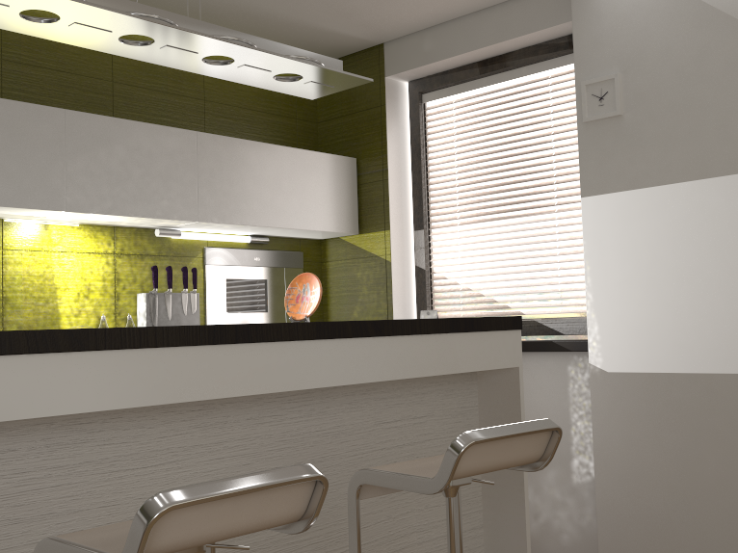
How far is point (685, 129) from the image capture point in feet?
11.0

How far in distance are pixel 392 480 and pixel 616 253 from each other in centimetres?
182

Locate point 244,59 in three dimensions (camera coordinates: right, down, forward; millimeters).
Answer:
(-400, -699, 2760)

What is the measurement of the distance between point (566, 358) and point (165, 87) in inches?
94.1

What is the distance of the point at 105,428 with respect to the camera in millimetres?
2269

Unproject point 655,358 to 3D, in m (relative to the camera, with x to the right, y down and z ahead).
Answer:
(1.17, 0.34, 3.44)

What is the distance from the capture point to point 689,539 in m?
3.33

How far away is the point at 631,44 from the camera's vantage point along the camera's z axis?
354 cm

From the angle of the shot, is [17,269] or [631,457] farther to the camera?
[17,269]

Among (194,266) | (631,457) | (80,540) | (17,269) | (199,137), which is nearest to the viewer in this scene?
(80,540)

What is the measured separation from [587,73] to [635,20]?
294 mm

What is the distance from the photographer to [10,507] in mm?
2085

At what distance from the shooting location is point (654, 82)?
11.4 ft

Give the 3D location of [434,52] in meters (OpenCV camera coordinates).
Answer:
(0.34, -1.17, 4.46)

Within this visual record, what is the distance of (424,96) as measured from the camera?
4.73 meters

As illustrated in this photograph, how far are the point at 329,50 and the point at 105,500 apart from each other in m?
3.18

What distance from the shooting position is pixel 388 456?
302cm

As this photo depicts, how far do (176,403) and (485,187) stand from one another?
8.06 ft

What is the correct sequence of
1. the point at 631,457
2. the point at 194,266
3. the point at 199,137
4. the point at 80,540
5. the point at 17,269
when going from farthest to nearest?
the point at 194,266 → the point at 199,137 → the point at 17,269 → the point at 631,457 → the point at 80,540

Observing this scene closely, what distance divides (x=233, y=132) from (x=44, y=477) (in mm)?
2796

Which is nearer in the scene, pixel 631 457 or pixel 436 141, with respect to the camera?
pixel 631 457

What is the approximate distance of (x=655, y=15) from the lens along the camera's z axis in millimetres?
3465

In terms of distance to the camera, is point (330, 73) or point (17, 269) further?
point (17, 269)
